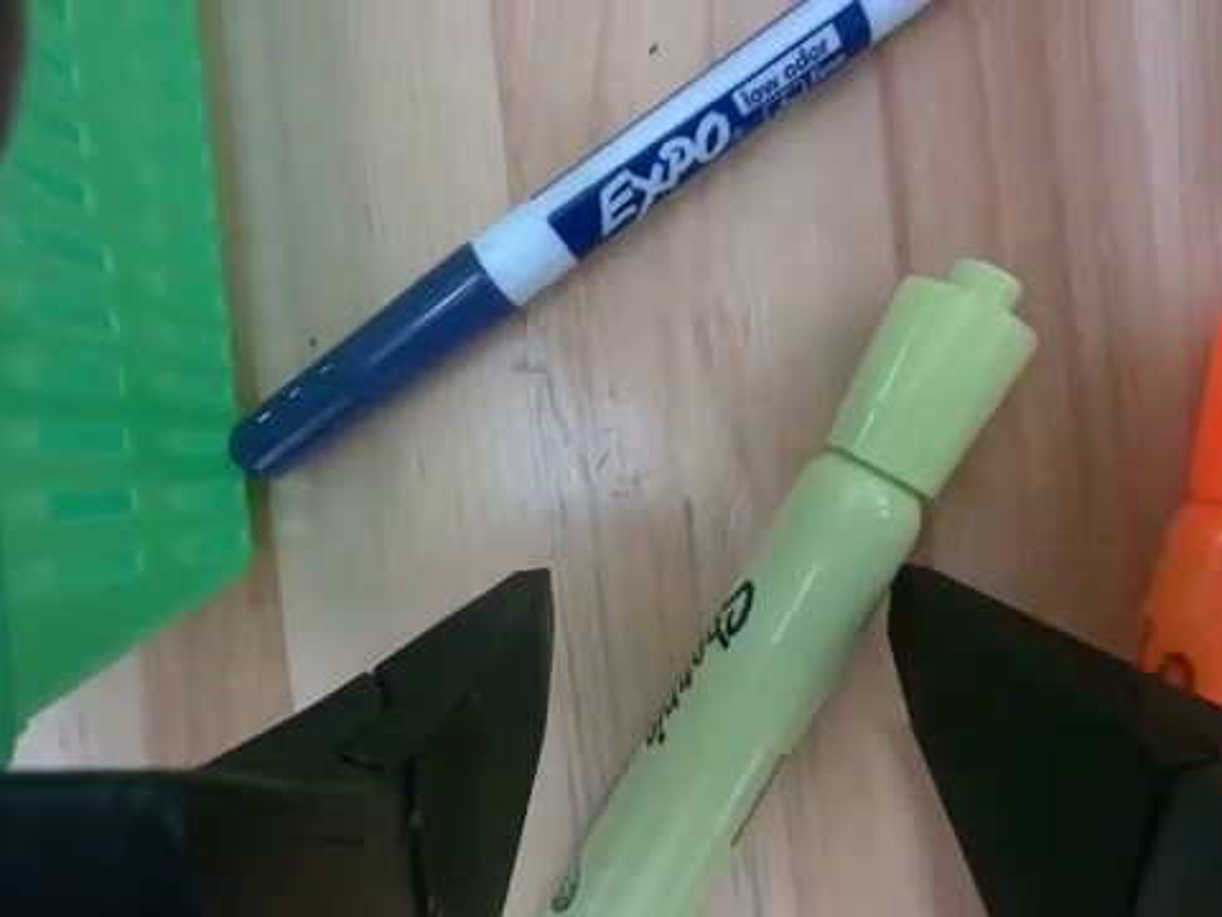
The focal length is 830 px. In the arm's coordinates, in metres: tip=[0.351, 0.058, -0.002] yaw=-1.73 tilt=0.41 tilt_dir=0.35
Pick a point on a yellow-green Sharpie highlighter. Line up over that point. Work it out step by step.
Yellow-green Sharpie highlighter: at (950, 347)
Going straight down, the gripper lands at: (731, 610)
Offset right in the picture ≈ 0.027 m
Offset up in the picture ≈ 0.033 m
Picture right, in the arm's axes = (cos(yaw), sin(yaw)) = (cos(-1.73), sin(-1.73)) = (-0.159, -0.987)
Picture up, in the arm's axes = (-sin(yaw), cos(yaw)) = (0.987, -0.159)
Move = offset right × picture right + offset up × picture up = 0.027 × (-0.159, -0.987) + 0.033 × (0.987, -0.159) = (0.028, -0.032) m
New position = tip + move = (0.351, 0.058) + (0.028, -0.032) = (0.379, 0.026) m
Length of the move = √(0.028² + (-0.032)²) = 0.043 m
Lined up before the move (within 0.02 m)? 0.043 ≥ 0.02, so no
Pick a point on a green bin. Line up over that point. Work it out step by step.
Green bin: at (42, 495)
Going straight down, the gripper lands at: (731, 610)
Offset right in the picture ≈ -0.062 m
Offset up in the picture ≈ 0.016 m
Picture right, in the arm's axes = (cos(yaw), sin(yaw)) = (cos(-1.73), sin(-1.73)) = (-0.159, -0.987)
Picture up, in the arm's axes = (-sin(yaw), cos(yaw)) = (0.987, -0.159)
Move = offset right × picture right + offset up × picture up = -0.062 × (-0.159, -0.987) + 0.016 × (0.987, -0.159) = (0.026, 0.059) m
New position = tip + move = (0.351, 0.058) + (0.026, 0.059) = (0.377, 0.117) m
Length of the move = √(0.026² + 0.059²) = 0.064 m
Lined up before the move (within 0.02 m)? 0.064 ≥ 0.02, so no
